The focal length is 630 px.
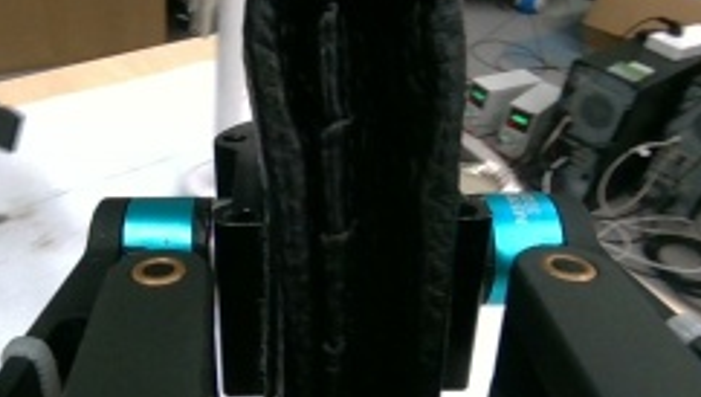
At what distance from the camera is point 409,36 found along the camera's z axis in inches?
2.97

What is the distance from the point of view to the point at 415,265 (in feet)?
0.26

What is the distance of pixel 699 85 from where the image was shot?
1.57 metres

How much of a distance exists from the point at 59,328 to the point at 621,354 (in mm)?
62

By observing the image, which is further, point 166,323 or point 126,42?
point 126,42

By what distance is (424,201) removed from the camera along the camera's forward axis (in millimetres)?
77

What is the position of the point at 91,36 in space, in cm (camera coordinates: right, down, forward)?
(-83.3, -52.1, 194.0)

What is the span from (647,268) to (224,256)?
5.095ft

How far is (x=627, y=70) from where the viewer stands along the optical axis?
4.970 feet

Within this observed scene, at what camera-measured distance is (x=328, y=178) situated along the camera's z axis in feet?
0.25

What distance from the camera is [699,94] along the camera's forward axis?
1565 millimetres

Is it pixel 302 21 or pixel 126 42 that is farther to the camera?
pixel 126 42

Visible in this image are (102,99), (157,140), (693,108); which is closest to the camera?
(157,140)

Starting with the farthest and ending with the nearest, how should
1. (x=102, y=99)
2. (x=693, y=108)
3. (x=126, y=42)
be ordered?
(x=126, y=42), (x=693, y=108), (x=102, y=99)

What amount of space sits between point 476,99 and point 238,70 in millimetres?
1535

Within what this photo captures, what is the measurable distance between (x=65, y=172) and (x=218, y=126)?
0.14 metres

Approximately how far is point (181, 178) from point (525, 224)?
401 mm

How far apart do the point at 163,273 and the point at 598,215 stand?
1.66 m

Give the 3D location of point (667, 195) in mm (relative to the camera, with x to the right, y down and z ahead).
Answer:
(787, -6, 1676)

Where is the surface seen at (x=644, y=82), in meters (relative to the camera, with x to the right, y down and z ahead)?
(0.646, -0.256, 1.483)

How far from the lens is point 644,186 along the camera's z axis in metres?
1.66

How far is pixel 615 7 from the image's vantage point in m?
2.54

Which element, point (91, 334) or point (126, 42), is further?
point (126, 42)
